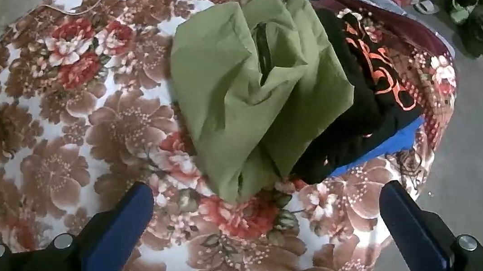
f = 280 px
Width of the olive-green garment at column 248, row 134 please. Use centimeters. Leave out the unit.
28.1
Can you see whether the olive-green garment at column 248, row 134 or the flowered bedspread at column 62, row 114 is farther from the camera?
flowered bedspread
